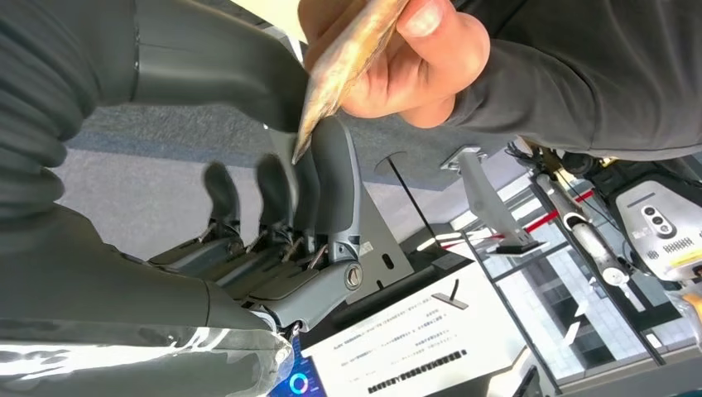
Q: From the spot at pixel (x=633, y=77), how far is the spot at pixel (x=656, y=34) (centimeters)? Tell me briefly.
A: About 4.1 cm, straight-line.
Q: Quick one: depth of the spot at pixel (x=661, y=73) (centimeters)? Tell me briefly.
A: 32.6 cm from the camera.
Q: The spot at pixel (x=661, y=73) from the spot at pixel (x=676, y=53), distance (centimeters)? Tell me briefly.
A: Approximately 1.9 cm.
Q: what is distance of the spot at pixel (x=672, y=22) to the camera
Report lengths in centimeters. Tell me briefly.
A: Somewhere near 32.0 cm.
